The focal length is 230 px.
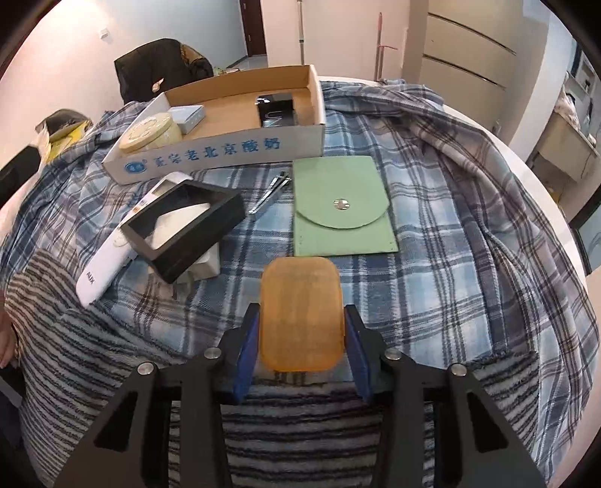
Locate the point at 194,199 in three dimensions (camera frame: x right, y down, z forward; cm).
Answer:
(-7.8, -3.8, 15.7)

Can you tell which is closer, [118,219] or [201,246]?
[201,246]

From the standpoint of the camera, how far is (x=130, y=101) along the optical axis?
940 millimetres

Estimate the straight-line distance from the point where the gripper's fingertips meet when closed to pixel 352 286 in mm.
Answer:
35

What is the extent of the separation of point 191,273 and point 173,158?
0.122 m

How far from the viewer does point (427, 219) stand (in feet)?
0.519

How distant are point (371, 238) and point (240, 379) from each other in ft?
0.390

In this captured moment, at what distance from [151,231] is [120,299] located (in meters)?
0.057

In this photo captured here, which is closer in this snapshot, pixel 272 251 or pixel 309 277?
pixel 309 277

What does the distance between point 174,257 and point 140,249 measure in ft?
0.078

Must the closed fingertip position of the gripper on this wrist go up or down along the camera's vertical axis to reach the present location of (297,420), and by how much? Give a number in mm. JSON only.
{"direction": "down", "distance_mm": 35}

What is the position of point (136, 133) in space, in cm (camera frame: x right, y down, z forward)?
(-16.9, -12.2, 17.2)

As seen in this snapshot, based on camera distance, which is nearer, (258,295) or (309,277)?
(309,277)

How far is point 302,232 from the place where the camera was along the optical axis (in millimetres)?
156

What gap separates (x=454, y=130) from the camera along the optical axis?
16.5 centimetres

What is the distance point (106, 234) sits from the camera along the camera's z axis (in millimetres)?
164

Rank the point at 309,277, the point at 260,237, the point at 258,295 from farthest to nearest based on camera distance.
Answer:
the point at 260,237
the point at 258,295
the point at 309,277

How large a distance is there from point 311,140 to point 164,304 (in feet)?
0.549

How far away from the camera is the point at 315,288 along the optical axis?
11.4cm

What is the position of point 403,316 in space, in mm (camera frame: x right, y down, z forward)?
(62, 39, 123)

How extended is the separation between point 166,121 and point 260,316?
21.6cm

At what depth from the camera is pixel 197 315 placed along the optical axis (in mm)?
129

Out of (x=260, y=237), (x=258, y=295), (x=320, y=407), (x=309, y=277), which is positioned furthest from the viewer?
(x=260, y=237)

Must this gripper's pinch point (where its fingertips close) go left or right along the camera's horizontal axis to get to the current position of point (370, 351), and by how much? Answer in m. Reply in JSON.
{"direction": "right", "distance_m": 0.025}

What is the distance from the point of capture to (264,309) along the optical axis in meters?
0.111

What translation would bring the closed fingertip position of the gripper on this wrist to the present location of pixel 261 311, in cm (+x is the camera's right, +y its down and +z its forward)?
(-2.0, -0.7, -1.9)

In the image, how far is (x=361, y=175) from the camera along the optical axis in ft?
0.571
